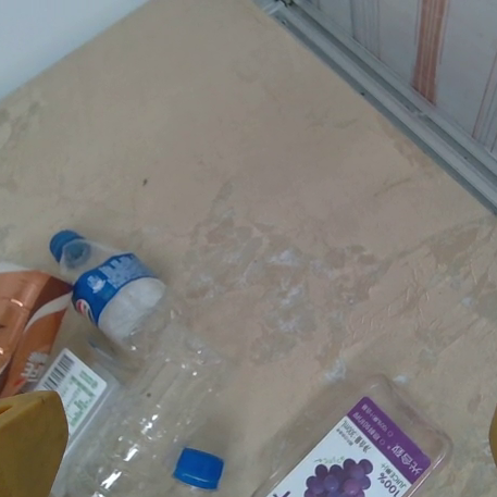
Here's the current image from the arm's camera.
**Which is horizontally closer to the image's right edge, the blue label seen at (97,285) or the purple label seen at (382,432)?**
the purple label

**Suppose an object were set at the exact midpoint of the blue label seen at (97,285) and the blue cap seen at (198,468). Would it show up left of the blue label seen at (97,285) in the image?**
no

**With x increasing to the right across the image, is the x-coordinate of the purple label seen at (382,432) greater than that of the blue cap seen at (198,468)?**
yes

